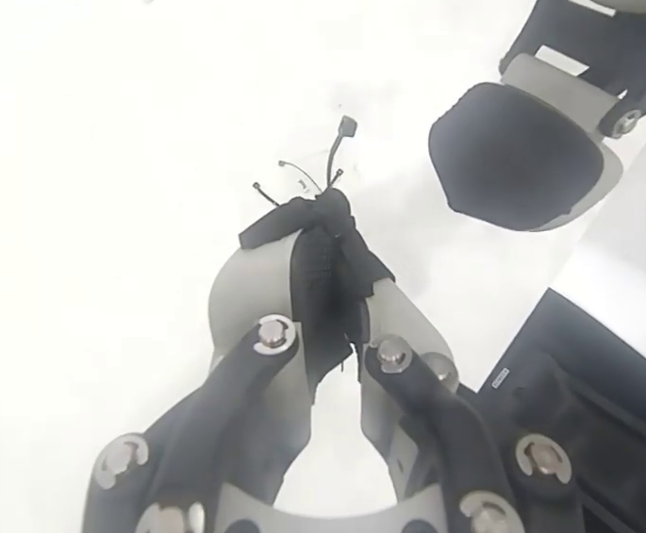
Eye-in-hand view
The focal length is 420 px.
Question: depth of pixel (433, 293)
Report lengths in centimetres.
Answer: 33.6 cm

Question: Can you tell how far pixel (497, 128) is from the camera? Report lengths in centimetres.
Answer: 13.2 cm

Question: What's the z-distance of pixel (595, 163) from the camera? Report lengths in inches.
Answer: 4.5 in

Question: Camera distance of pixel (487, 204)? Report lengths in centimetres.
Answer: 13.5 cm

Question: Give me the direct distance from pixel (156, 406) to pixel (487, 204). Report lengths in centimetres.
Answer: 28.2 cm

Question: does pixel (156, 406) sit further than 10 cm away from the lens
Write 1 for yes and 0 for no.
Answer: 1

